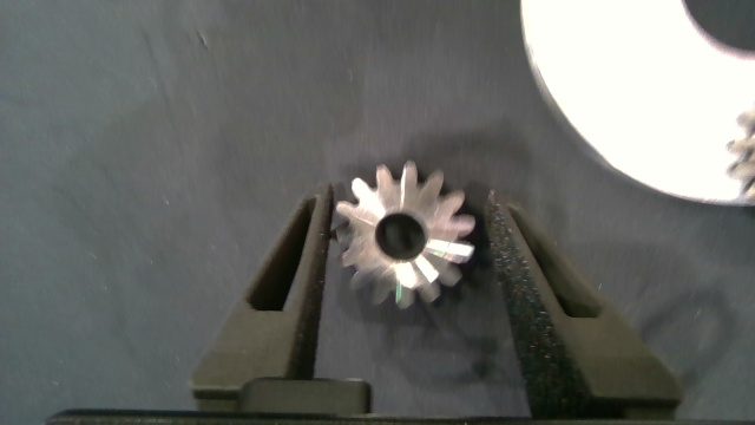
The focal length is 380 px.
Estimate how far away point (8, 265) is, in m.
0.149
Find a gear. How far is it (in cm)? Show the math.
Pixel: (405, 230)
Opposite edges: (350, 242), (474, 226)
Span in pixels = sqrt((474 - 350)^2 + (242 - 226)^2) = 125 px
Physical span ≈ 3.8 cm
Depth = focal length * physical span / span in pixels = 380 * 3.8 / 125 = 11.6 cm
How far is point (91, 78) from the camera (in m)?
0.139
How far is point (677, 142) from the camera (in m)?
0.121
